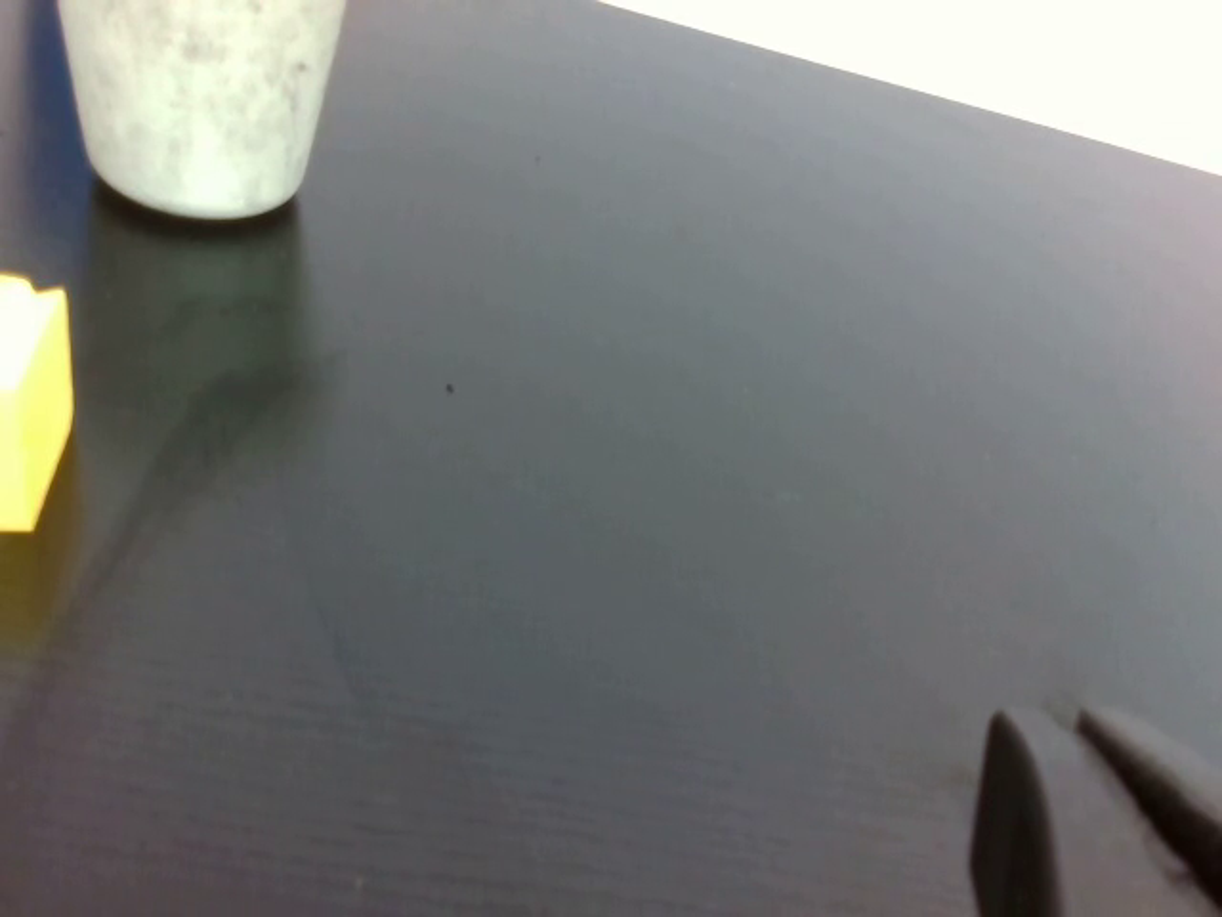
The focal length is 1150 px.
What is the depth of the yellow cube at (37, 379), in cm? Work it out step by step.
Real size ≈ 4.7 cm
Opposite edges: (37, 293), (37, 522)
Apparent size = 522 - 293 = 229 px
Distance from the camera = focal length * real size / apparent size = 1150 * 4.7 / 229 = 23.6 cm
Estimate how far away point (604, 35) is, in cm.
52.7
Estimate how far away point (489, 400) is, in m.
0.314
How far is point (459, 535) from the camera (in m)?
0.273
